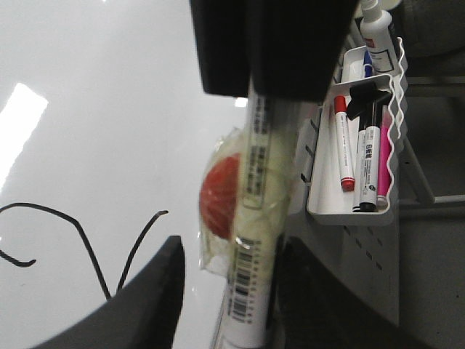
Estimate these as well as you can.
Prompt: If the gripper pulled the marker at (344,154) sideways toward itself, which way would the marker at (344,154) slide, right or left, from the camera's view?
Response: left

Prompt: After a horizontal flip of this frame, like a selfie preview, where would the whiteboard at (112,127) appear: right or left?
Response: right

